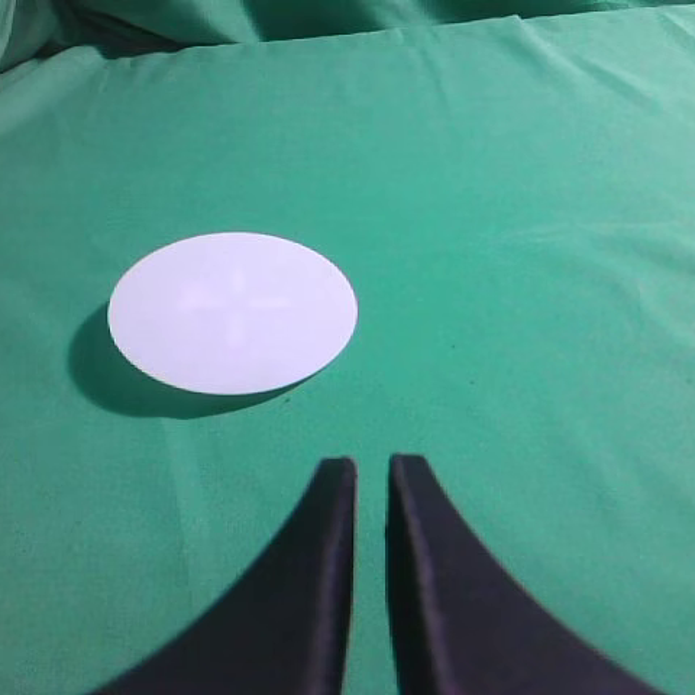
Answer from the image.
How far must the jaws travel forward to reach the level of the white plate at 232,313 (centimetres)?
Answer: 22.4 centimetres
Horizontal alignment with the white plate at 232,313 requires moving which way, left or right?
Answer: left
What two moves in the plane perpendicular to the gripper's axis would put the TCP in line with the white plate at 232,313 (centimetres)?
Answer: 6.7 centimetres to the left, 4.8 centimetres down
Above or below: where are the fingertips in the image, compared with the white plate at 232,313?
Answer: below
